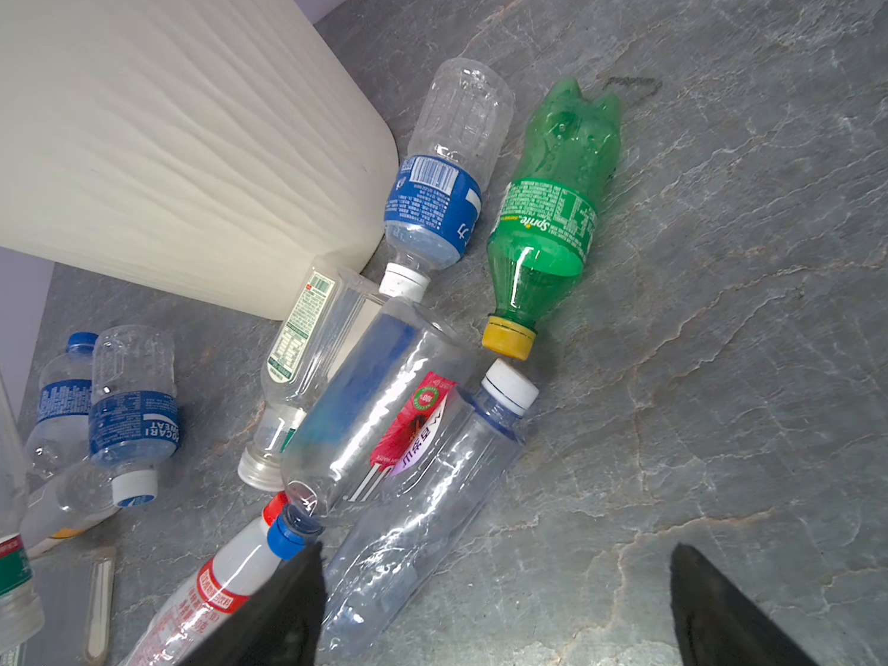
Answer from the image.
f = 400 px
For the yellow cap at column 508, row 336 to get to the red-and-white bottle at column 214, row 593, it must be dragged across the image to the left.
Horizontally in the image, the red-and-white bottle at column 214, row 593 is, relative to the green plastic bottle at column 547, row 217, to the left.
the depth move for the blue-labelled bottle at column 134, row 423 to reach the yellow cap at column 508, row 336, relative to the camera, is closer
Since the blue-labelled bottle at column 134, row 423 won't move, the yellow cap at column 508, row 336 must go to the left in the image to meet it.
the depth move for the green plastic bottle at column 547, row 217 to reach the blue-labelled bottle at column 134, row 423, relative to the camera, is farther
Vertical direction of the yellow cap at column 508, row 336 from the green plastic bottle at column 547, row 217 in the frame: down
